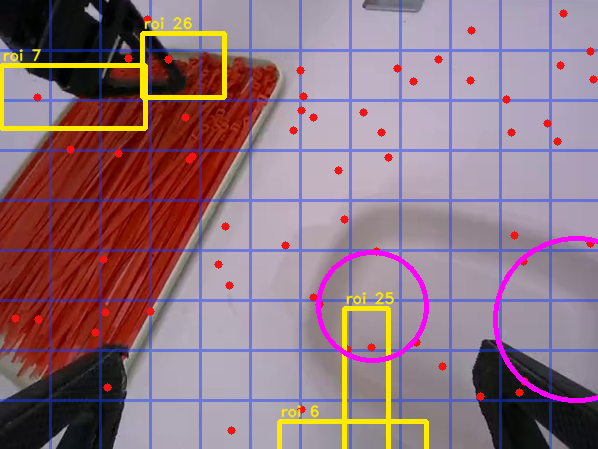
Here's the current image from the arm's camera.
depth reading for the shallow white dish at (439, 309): 10 in
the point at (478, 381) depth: 4 in
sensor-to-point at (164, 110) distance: 15 in
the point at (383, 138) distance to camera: 13 in
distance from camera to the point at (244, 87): 15 in
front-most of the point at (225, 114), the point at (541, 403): The point at (541, 403)
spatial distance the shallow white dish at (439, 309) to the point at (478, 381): 7 in
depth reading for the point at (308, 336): 9 in
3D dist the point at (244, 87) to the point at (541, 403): 15 in
